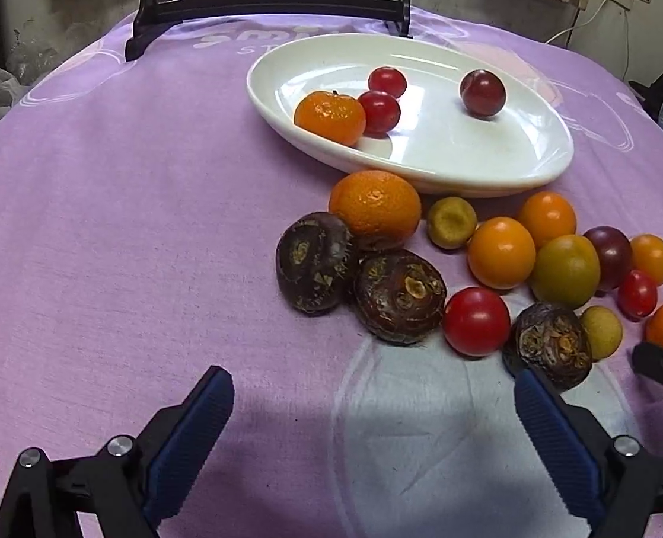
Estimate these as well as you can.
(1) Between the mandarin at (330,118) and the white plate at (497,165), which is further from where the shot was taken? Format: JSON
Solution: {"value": "white plate"}
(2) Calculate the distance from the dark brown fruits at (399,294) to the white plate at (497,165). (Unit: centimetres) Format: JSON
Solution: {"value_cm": 15}
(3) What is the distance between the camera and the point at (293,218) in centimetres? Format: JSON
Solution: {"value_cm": 19}
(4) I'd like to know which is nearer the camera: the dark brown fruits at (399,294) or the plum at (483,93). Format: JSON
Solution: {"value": "dark brown fruits"}
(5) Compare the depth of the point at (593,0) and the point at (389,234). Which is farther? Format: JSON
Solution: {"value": "point at (593,0)"}
